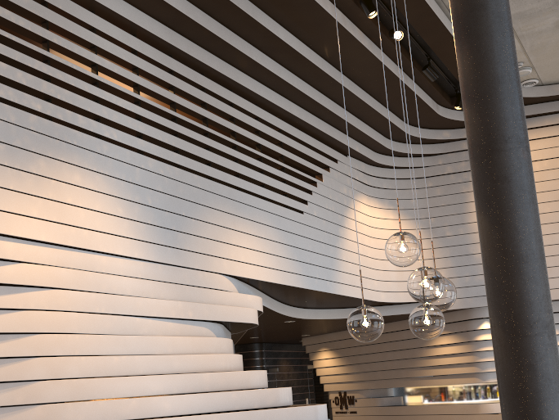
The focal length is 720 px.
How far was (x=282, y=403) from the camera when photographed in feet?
21.8

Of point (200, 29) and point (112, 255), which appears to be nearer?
point (112, 255)

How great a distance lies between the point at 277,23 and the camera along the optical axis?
8.52 m

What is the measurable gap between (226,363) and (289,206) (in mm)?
3196

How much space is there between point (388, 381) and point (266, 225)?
22.2ft

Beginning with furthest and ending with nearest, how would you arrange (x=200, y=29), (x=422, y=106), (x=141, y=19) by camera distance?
1. (x=422, y=106)
2. (x=200, y=29)
3. (x=141, y=19)

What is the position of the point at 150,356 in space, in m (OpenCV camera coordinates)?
(-1.13, 1.28, 6.22)

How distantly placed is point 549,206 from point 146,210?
25.5ft

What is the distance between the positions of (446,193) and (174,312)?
7.07 metres

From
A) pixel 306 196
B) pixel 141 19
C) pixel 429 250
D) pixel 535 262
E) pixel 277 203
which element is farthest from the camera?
pixel 429 250

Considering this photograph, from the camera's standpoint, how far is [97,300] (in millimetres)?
6031

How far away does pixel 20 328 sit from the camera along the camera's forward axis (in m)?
5.37

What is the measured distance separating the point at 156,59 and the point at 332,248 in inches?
164

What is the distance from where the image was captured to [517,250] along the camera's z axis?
14.5 feet

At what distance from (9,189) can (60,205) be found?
499 millimetres

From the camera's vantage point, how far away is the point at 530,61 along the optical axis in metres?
11.1

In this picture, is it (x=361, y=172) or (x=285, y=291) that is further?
(x=361, y=172)

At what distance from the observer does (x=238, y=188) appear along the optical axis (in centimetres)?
859

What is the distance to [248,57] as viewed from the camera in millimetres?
8540

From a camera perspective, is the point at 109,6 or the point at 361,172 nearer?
the point at 109,6

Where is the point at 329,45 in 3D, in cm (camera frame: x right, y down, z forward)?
(62, -204, 922)

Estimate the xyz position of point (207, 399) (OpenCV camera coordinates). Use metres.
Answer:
(-0.63, 1.65, 6.18)

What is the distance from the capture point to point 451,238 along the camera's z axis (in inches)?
490
